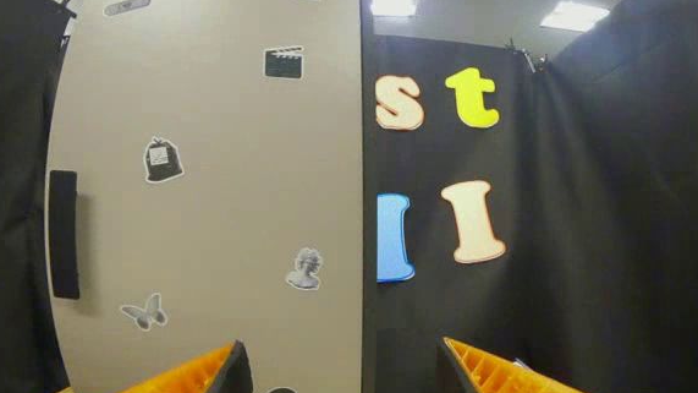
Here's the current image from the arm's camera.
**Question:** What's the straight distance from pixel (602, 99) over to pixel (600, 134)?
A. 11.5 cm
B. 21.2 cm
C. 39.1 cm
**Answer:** A. 11.5 cm

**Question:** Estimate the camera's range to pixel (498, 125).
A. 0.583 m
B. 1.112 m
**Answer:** B. 1.112 m

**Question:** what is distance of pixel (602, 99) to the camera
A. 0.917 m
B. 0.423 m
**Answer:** A. 0.917 m

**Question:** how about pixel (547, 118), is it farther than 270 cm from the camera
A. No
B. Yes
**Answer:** A. No

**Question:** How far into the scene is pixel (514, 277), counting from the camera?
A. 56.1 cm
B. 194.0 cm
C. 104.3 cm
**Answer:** C. 104.3 cm

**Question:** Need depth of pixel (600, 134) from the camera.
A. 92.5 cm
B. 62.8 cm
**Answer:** A. 92.5 cm

